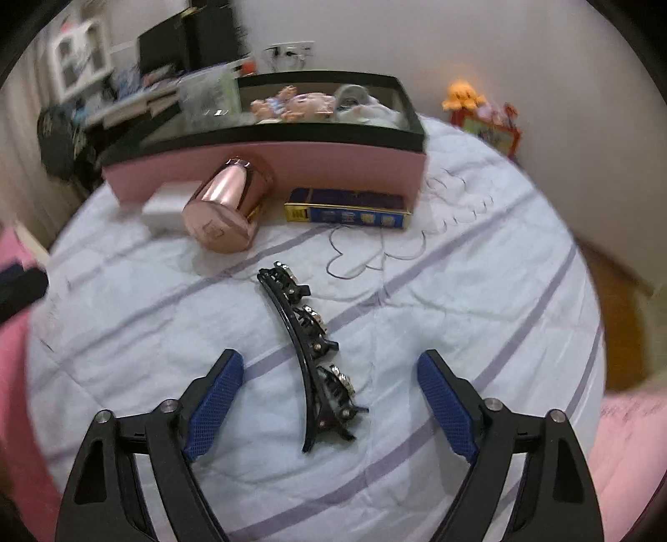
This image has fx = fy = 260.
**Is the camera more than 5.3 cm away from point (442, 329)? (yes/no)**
Yes

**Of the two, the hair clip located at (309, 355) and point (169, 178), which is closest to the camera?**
hair clip located at (309, 355)

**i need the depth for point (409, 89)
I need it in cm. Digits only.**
95.2

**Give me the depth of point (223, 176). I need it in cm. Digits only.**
13.6

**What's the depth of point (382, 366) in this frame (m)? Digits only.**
0.108

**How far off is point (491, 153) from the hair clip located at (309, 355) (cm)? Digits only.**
30.6

